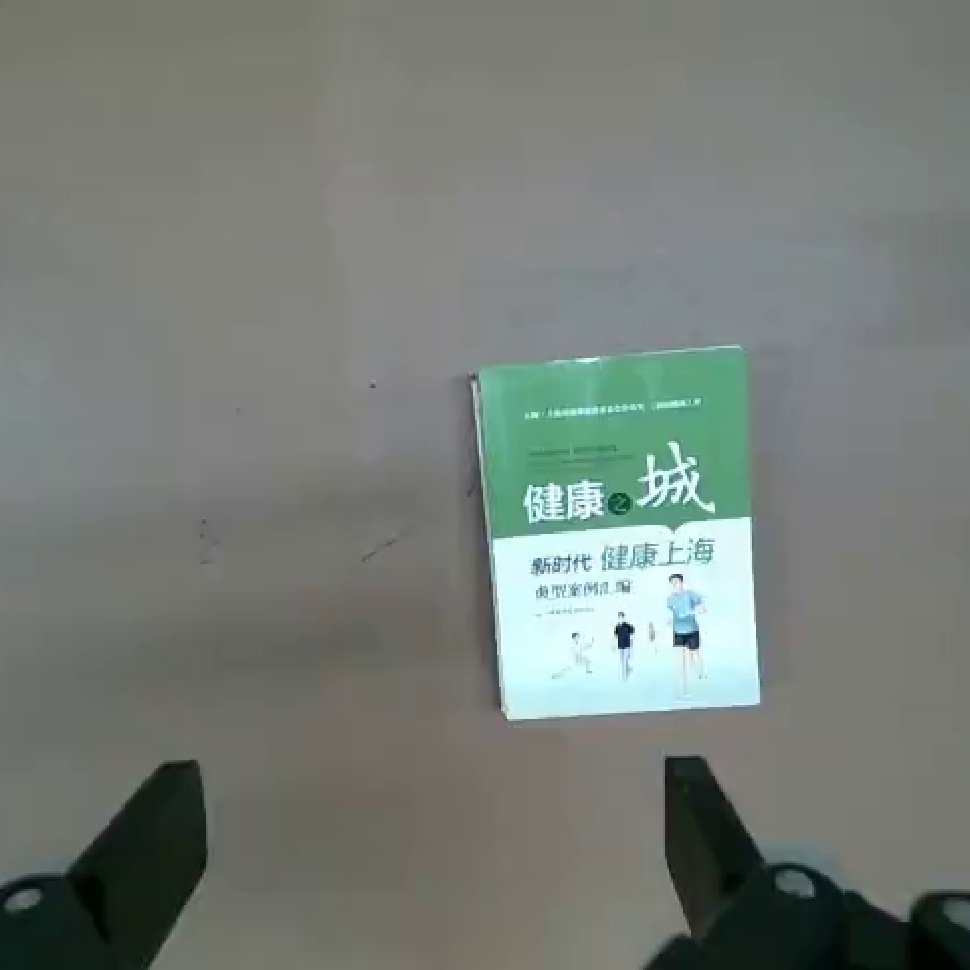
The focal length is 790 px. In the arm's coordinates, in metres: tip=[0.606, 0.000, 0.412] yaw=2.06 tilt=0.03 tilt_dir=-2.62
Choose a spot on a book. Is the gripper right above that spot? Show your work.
Book: pixel (613, 455)
Where the gripper would land: (474, 515)
Gap right in the picture ~ 0.091 m
Gap up in the picture ~ 0.044 m
Picture right, in the arm's axes = (cos(yaw), sin(yaw)) = (cos(2.06), sin(2.06)) = (-0.470, 0.883)
Picture up, in the arm's axes = (-sin(yaw), cos(yaw)) = (-0.883, -0.470)
Move = gap right * picture right + gap up * picture up = 0.091 * (-0.470, 0.883) + 0.044 * (-0.883, -0.470) = (-0.082, 0.060) m
New position = tip + move = (0.606, 0.000) + (-0.082, 0.060) = (0.524, 0.060) m
Distance to move = sqrt((-0.082)**2 + 0.060**2) = 0.102 m
Lined up (within 0.02 m)? 0.102 >= 0.02, so no
